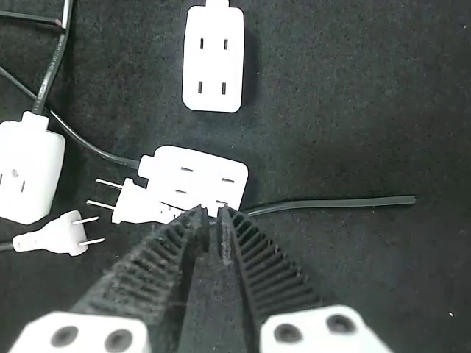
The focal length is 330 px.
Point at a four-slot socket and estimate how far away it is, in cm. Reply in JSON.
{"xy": [213, 59], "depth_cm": 16.4}
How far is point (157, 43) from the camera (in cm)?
18.1
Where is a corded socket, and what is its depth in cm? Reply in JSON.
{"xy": [26, 176], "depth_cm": 17.2}
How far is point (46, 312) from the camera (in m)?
0.197
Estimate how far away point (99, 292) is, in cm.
8.7
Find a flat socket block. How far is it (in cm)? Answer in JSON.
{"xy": [197, 180], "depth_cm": 17.1}
